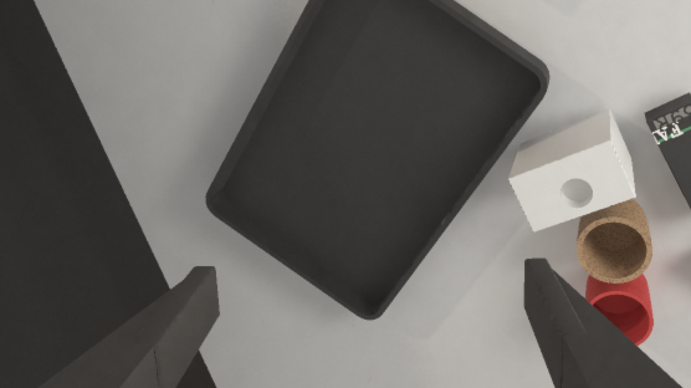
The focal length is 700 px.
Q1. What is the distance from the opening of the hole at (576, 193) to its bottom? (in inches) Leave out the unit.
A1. 0.5

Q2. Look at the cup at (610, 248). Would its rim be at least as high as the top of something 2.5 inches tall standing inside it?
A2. No

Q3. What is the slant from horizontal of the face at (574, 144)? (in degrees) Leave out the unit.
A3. 90

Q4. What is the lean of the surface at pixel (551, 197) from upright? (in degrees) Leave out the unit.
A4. 90

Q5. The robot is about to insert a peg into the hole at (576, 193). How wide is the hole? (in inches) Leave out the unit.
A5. 0.8

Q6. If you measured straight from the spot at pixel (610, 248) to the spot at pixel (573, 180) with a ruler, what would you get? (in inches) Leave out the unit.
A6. 4.1

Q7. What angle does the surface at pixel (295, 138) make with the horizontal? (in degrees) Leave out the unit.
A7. 0

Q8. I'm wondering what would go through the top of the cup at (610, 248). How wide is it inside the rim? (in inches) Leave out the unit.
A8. 1.8

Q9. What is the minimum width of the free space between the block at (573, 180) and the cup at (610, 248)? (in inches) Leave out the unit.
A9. 0.7

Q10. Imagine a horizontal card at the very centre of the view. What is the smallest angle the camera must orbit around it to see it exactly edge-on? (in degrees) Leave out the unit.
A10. 60

